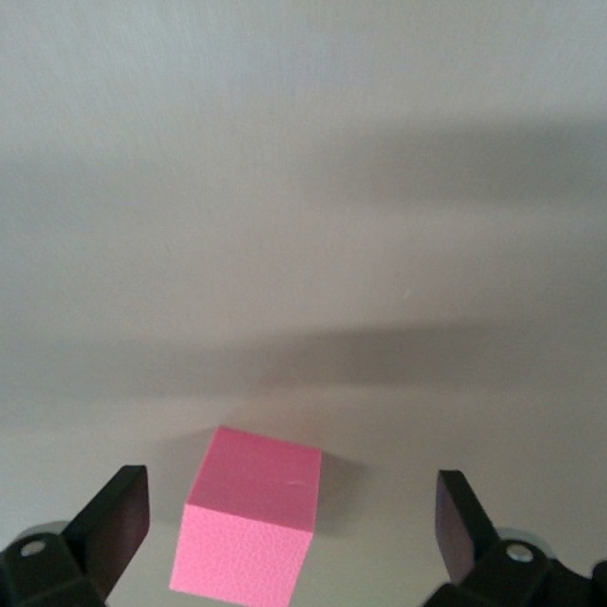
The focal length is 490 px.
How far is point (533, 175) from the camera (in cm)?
21.2
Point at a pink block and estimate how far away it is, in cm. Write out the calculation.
Pixel: (251, 506)
Edges: (185, 505), (312, 533)
Span in pixels = sqrt((312 - 185)**2 + (533 - 505)**2) = 130 px
Physical span ~ 5.8 cm
Depth = focal length * physical span / span in pixels = 490 * 5.8 / 130 = 21.9 cm
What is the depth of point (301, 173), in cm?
21.6
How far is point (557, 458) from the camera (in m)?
0.27
